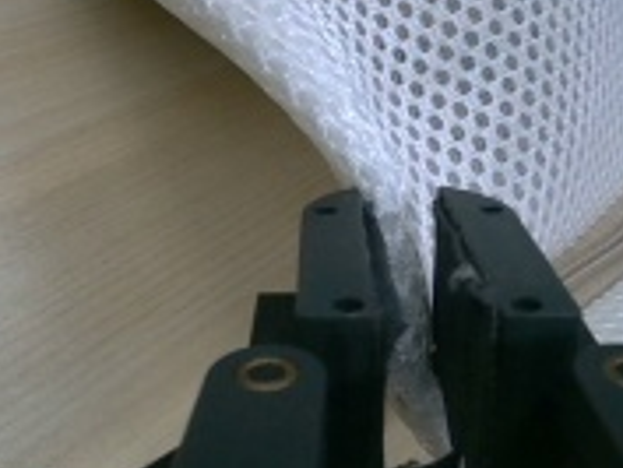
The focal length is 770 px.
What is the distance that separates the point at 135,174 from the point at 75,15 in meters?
0.045

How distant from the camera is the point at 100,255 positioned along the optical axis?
165 millimetres

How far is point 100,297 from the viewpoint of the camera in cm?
16.2

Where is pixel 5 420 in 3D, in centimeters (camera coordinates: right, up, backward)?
(-5.6, -3.4, -14.4)

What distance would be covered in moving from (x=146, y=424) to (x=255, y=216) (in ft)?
0.186

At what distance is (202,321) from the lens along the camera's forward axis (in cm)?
17.0

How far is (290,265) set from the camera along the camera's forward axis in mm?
187

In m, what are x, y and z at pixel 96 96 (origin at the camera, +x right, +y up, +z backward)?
(-0.051, 0.033, -0.182)

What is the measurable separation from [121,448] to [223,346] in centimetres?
3.1

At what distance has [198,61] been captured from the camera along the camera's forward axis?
200mm

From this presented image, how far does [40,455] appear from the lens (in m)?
0.144

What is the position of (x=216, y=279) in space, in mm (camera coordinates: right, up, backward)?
(-21, -10, -176)

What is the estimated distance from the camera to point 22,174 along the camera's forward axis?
0.542ft

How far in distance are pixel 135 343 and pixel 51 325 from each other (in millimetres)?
17

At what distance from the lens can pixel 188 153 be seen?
187 millimetres

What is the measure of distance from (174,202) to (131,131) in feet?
0.065

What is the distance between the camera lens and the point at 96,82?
183 mm
